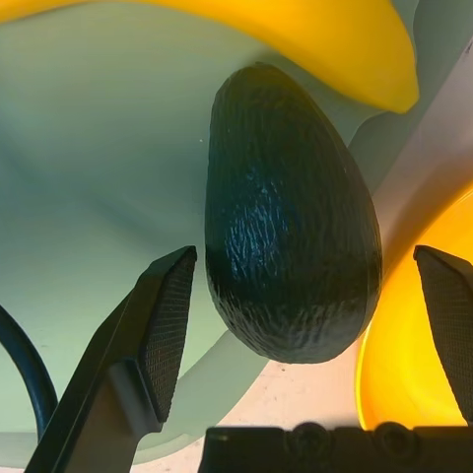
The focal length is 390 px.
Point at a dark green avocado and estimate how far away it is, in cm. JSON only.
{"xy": [293, 231], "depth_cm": 9.8}
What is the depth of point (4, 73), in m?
0.12
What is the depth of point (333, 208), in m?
0.10
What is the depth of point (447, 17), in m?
0.14
